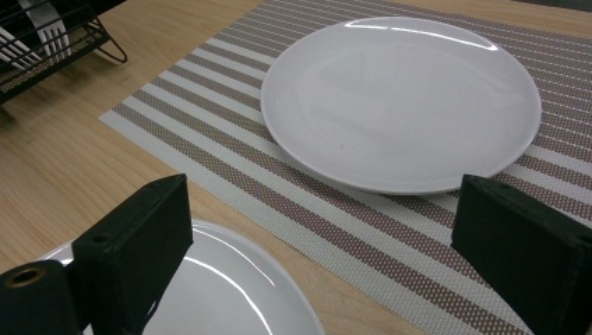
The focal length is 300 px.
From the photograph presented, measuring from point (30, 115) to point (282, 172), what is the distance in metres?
0.266

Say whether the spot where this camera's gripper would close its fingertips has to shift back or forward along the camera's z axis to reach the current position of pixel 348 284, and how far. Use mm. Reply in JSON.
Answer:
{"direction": "forward", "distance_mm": 53}

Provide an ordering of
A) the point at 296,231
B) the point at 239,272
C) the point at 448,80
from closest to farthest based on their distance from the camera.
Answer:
the point at 239,272 < the point at 296,231 < the point at 448,80

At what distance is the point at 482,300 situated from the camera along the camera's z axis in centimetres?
15.3

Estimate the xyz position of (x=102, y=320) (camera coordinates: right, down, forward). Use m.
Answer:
(-0.039, 0.031, 0.061)

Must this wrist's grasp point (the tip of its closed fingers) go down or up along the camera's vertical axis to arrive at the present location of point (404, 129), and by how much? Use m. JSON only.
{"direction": "up", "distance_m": 0.035}

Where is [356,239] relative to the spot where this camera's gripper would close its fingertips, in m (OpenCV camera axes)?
(0.028, 0.036, 0.068)

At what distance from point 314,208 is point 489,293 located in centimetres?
10.4

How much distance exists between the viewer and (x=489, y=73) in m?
0.241

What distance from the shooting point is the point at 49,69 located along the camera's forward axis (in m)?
0.274

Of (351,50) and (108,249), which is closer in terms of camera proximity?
(108,249)

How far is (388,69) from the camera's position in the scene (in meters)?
0.265

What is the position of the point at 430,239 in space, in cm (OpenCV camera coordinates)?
(7.9, 4.2, 17.5)

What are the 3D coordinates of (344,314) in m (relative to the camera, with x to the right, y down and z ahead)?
(0.026, 0.077, 0.157)

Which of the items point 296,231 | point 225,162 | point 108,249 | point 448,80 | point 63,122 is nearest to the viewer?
point 108,249

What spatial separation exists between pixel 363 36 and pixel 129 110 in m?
0.231

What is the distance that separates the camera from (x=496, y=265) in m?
0.079

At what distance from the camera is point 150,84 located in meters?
0.300

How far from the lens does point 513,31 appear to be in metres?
0.288

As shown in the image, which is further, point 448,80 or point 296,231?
point 448,80

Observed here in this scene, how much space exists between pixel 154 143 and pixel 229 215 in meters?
0.102

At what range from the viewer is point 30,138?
270 mm

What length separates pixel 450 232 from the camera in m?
0.176

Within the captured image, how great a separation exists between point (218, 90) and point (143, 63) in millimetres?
110

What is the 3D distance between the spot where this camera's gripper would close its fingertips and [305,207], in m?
0.087

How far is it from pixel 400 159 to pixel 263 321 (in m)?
0.131
